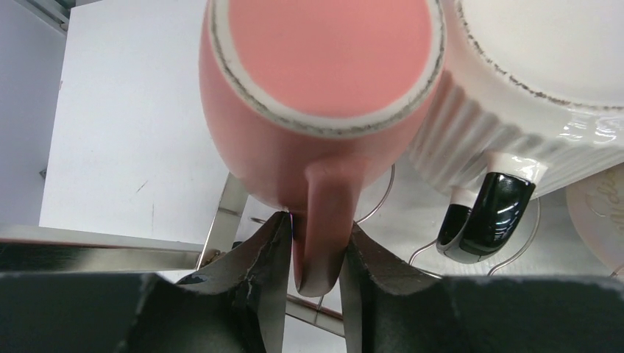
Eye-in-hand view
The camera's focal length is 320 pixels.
Knock the white mug at (527, 73) into the pink mug at (321, 68): which way does the pink mug at (321, 68) go on camera, left or right?
Answer: left
After turning the printed photo 180 degrees, which side of the white mug at (527, 73) is the pink mug at (321, 68) on, left or right?
Answer: right
